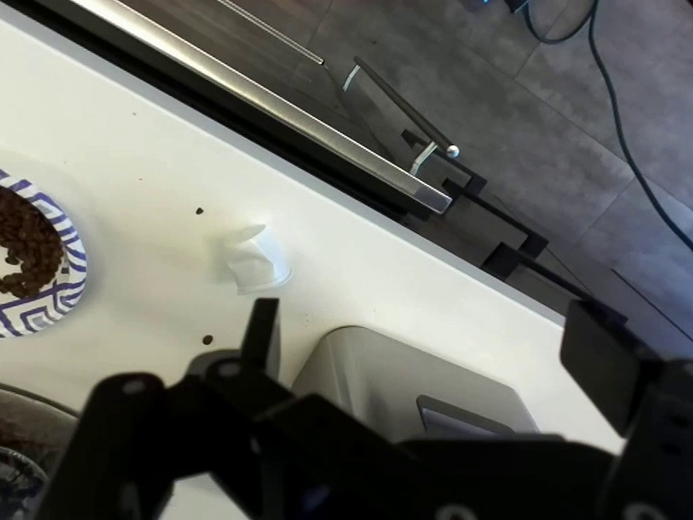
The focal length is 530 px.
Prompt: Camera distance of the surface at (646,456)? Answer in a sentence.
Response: The estimated depth of the surface at (646,456) from the camera is 8.5 centimeters.

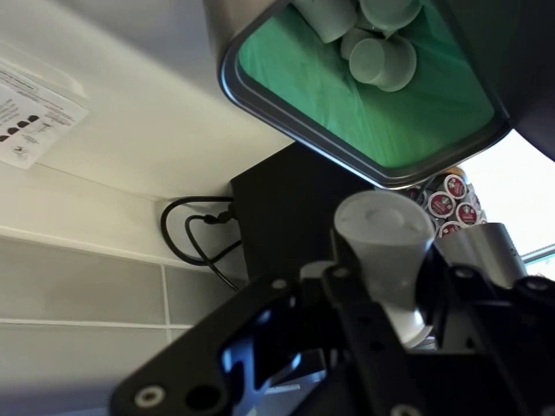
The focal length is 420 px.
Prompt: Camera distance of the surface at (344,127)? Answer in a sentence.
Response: The estimated depth of the surface at (344,127) from the camera is 32.6 centimeters.

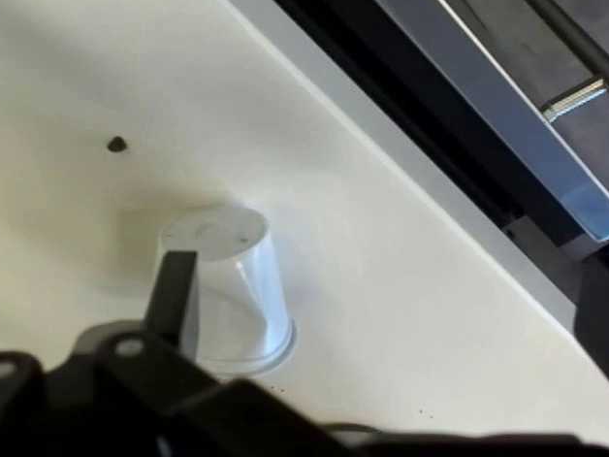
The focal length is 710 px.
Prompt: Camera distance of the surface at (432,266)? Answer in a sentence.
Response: The estimated depth of the surface at (432,266) from the camera is 27.3 centimeters.

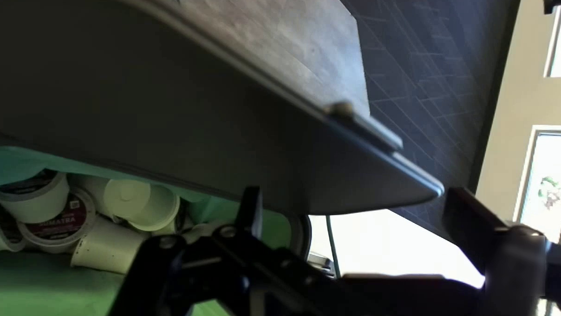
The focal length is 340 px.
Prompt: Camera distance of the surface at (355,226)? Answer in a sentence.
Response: The estimated depth of the surface at (355,226) from the camera is 70.5 centimeters.

